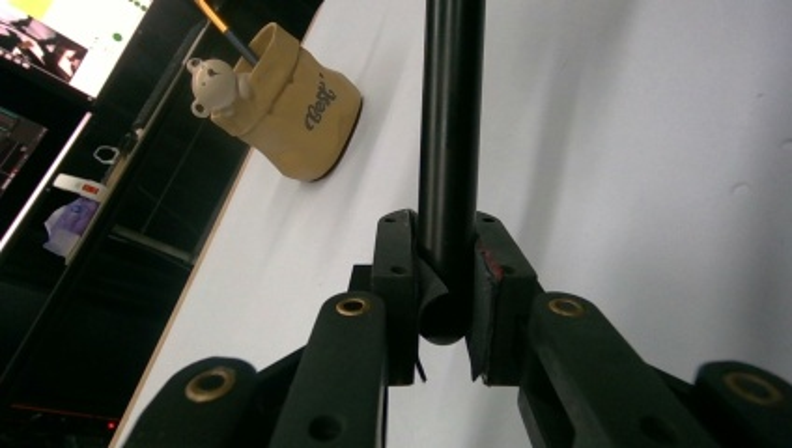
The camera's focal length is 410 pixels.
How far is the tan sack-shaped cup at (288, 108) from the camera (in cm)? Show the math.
Physical span ≈ 7.0 cm
Endpoints: (258, 149), (321, 65)
Span in the image = √((321 - 258)² + (149 - 65)²) = 105 px
Distance = focal length × physical span / span in the image = 410 × 7.0 / 105 = 27.3 cm
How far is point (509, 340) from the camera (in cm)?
7.7
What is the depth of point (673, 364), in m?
0.101
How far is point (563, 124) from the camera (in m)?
0.158
